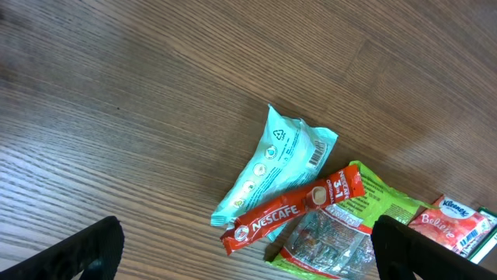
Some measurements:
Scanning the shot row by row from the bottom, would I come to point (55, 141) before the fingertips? No.
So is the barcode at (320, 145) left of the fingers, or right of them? That's right.
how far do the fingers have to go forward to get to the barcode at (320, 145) 5.7 in or so.
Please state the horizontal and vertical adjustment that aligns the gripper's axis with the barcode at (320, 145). The gripper should go 2.7 in right and 1.5 in down.
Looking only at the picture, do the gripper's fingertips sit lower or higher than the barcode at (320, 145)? In the picture, the gripper's fingertips appear lower than the barcode at (320, 145).
